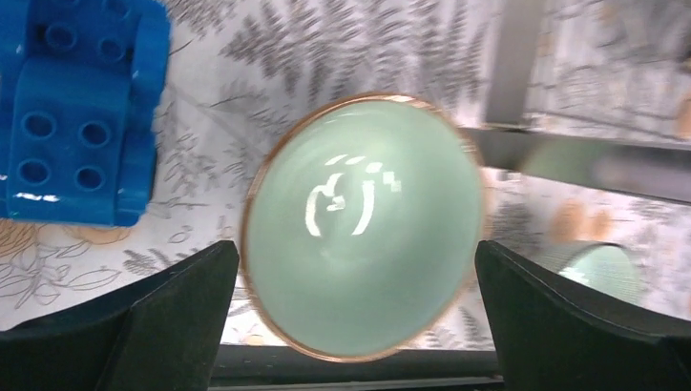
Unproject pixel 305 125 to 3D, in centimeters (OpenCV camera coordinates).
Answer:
(-1.5, -2.6, 15.5)

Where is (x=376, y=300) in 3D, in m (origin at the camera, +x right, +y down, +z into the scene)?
(0.016, 0.053, 0.207)

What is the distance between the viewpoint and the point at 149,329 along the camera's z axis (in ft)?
0.29

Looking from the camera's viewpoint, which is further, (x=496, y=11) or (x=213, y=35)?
(x=496, y=11)

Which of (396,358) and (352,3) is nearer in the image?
(352,3)

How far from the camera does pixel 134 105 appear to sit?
16.5cm

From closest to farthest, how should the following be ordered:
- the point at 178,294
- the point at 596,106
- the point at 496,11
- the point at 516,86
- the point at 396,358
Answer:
the point at 178,294 → the point at 516,86 → the point at 496,11 → the point at 396,358 → the point at 596,106

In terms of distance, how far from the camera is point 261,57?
0.667 ft

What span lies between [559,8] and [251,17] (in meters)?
0.21

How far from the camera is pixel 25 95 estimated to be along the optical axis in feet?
0.46

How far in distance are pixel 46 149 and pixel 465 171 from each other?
0.549 feet

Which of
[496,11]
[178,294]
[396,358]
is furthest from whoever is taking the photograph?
[396,358]

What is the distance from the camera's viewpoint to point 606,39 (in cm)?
29.6

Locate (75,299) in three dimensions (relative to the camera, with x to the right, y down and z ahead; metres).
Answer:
(-0.124, 0.048, 0.193)

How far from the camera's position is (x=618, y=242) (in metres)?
0.35

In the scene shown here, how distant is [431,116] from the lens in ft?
0.58

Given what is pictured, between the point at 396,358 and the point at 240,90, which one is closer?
the point at 240,90

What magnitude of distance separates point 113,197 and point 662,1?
0.41 m

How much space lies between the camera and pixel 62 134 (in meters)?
0.15

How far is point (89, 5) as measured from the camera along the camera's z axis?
0.506 feet

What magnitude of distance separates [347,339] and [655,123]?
1.099 ft

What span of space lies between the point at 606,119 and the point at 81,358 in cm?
36.2

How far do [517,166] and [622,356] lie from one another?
136mm
